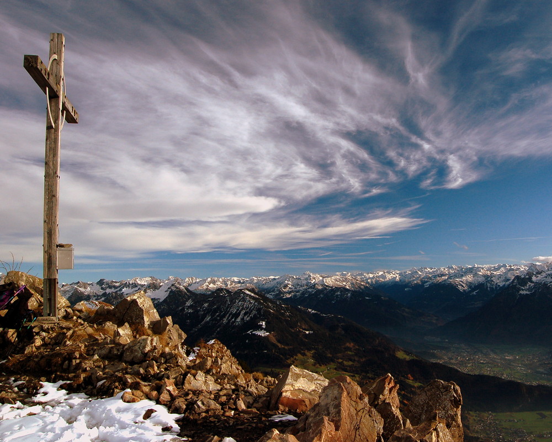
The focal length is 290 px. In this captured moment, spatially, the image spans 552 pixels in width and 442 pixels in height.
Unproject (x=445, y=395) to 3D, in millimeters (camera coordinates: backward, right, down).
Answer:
(-12023, 7118, 7338)

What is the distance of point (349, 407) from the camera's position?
8695 mm

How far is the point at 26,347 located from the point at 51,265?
161 inches

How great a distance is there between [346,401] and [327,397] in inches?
25.2

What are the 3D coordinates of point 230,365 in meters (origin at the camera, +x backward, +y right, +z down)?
(-16.62, -2.64, 8.35)

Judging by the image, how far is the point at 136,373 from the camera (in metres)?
11.9

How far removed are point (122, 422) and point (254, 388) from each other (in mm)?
5723

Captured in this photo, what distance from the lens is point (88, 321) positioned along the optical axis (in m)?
19.7

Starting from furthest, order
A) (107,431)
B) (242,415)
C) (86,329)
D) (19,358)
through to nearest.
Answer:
1. (86,329)
2. (19,358)
3. (242,415)
4. (107,431)

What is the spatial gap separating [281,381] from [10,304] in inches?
613

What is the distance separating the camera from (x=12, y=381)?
10.8m

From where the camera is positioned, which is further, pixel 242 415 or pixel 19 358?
pixel 19 358

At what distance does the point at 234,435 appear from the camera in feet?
27.4

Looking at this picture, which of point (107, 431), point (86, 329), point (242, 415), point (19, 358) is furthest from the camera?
point (86, 329)

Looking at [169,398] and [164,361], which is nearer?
[169,398]

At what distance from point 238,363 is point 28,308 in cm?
1410

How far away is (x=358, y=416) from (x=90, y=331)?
15.5m

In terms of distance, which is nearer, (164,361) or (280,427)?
(280,427)

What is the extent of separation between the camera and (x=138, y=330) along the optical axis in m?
19.6

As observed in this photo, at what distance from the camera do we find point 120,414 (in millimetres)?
8758

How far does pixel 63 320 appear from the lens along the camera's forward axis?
17547 mm

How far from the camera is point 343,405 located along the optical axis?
8.46 meters

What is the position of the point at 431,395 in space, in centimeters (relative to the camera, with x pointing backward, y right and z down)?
(-1231, 667, 751)
